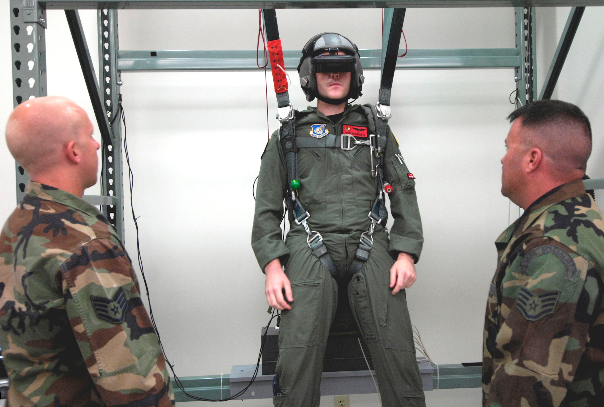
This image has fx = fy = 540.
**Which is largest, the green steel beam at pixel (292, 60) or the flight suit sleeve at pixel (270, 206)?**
For the green steel beam at pixel (292, 60) versus the flight suit sleeve at pixel (270, 206), the larger object is the green steel beam.

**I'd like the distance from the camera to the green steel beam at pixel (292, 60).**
In this image, the depth of the green steel beam at pixel (292, 60) is roughly 2.59 m.

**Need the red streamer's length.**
The real-world length of the red streamer comes to approximately 0.21 m.

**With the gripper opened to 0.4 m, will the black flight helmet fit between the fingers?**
yes

